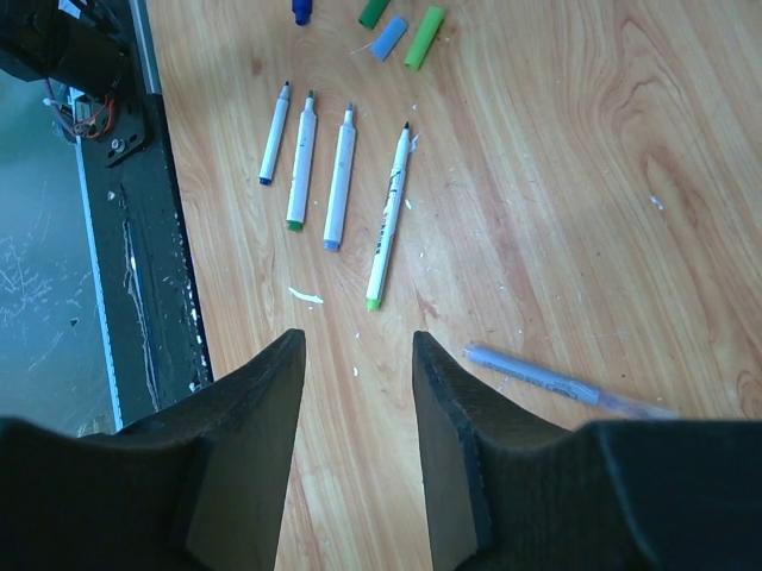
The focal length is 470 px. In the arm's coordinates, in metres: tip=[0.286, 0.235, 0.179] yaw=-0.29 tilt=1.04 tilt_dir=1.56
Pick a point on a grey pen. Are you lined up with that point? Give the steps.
Grey pen: pixel (482, 356)
Going straight down, the gripper lands at: (476, 338)
Gap right in the picture ≈ 0.007 m
Gap up in the picture ≈ -0.012 m
Picture right, in the arm's axes = (cos(yaw), sin(yaw)) = (cos(-0.29), sin(-0.29)) = (0.958, -0.286)
Picture up, in the arm's axes = (-sin(yaw), cos(yaw)) = (0.286, 0.958)
Move = gap right × picture right + gap up × picture up = 0.007 × (0.958, -0.286) + (-0.012) × (0.286, 0.958) = (0.003, -0.013) m
New position = tip + move = (0.286, 0.235) + (0.003, -0.013) = (0.289, 0.222) m
Length of the move = √(0.003² + (-0.013)²) = 0.013 m
Lined up (within 0.02 m)? 0.013 < 0.02, so yes
